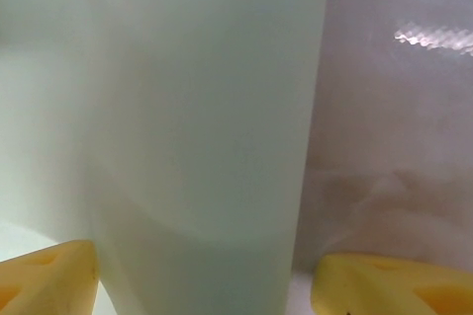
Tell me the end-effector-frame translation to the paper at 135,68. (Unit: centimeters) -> left 1.5 cm, up 4.8 cm, back 0.0 cm
